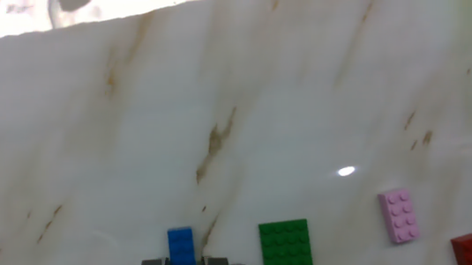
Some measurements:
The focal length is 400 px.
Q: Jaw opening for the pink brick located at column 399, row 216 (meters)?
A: 0.018 m.
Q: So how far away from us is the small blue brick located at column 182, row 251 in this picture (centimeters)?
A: 25.3 cm.
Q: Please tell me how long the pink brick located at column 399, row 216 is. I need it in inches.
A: 1.4 in.
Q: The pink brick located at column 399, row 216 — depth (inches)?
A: 10.2 in.
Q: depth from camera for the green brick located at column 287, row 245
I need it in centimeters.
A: 26.3 cm.
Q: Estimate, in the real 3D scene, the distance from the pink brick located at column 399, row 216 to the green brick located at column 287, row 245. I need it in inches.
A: 2.9 in.
